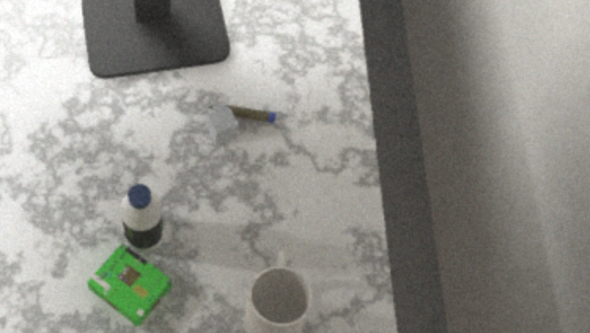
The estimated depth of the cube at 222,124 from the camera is 4.1 feet.
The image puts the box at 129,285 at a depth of 3.7 feet.
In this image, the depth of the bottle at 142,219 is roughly 3.6 feet.
